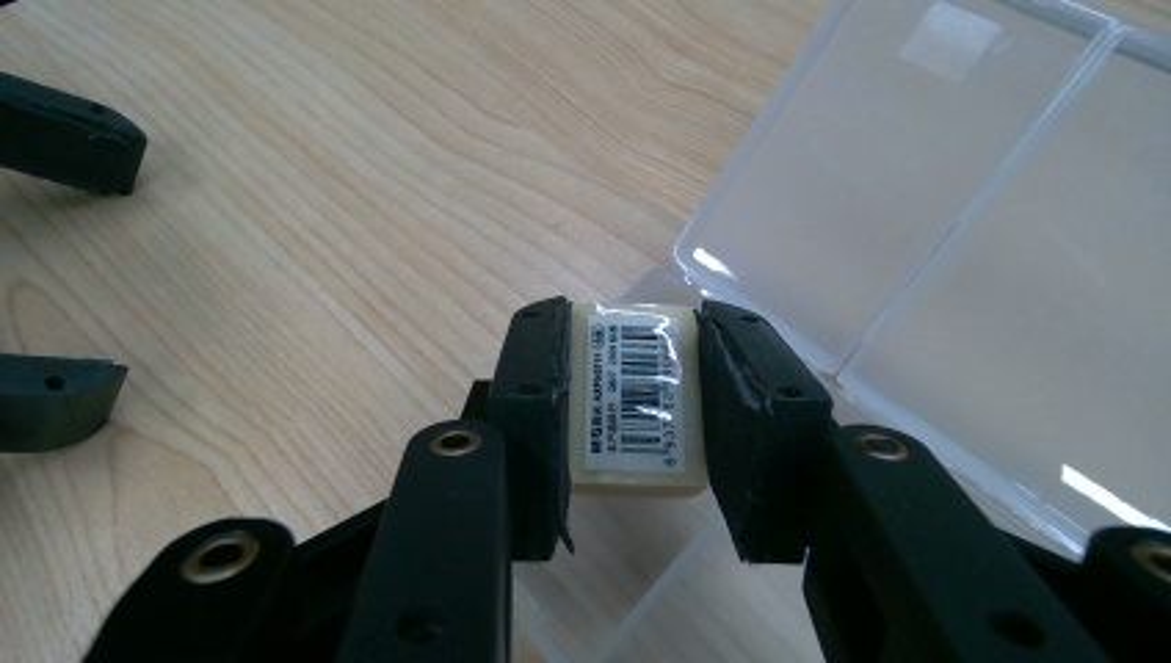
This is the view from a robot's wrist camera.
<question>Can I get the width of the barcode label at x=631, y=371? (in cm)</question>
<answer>1.4 centimetres</answer>
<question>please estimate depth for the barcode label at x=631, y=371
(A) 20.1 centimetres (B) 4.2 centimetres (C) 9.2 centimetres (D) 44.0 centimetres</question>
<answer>C</answer>
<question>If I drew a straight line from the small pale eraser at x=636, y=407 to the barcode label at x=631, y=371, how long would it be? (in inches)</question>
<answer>0.2 inches</answer>
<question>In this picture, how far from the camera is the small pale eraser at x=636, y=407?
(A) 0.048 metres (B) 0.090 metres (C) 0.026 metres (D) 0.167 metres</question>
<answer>B</answer>
